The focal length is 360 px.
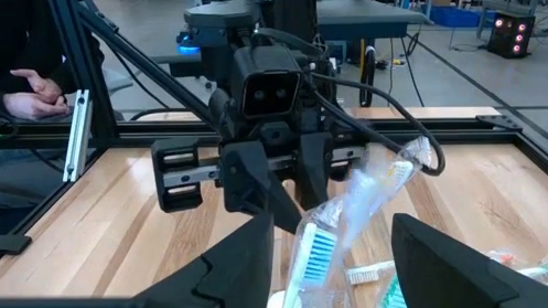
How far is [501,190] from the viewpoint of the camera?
1.579 ft

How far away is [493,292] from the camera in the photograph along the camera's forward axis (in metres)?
0.06

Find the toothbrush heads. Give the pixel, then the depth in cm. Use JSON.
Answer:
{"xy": [315, 255], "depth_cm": 17.1}

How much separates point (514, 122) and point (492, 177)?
0.18 metres

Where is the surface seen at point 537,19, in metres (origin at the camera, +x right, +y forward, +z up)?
(3.648, 4.727, 1.865)

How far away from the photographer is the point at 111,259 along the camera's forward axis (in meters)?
0.40

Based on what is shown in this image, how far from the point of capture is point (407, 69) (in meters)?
3.80

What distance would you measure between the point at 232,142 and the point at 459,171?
0.40 meters

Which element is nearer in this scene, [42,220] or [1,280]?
[1,280]

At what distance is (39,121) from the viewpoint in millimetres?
703

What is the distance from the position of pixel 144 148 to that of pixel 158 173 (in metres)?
0.40

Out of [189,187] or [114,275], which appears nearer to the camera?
[189,187]

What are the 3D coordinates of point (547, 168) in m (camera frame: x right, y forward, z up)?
(0.414, 0.510, -0.021)

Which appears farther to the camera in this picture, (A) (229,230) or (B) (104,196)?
(B) (104,196)

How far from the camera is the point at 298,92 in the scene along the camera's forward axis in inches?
10.94

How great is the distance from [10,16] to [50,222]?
32.46 inches

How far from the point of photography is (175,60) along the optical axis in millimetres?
929

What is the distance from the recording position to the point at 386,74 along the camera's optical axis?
3.61m
